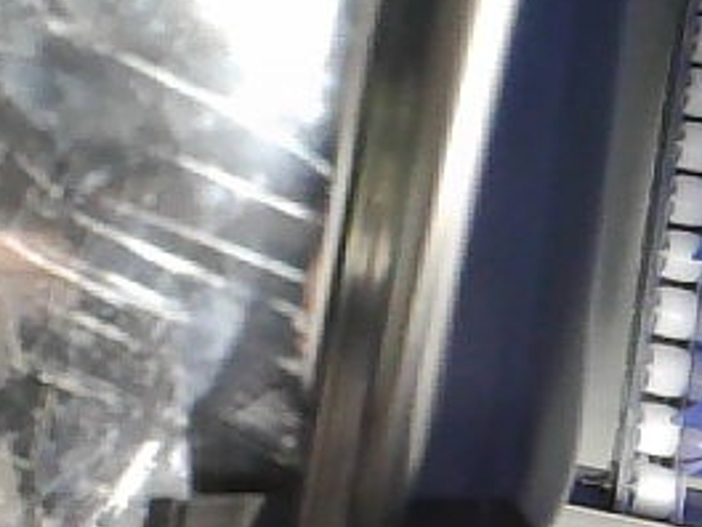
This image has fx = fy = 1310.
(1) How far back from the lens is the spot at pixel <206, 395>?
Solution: approx. 131 millimeters
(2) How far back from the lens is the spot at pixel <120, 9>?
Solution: approx. 127 millimeters
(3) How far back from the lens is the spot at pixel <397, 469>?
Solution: approx. 109 millimeters
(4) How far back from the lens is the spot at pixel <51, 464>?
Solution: approx. 141 millimeters
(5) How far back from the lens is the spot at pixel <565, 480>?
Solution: approx. 125 millimeters
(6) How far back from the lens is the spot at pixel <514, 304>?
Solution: approx. 111 millimeters
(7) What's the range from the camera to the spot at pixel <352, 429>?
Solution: approx. 114 millimeters
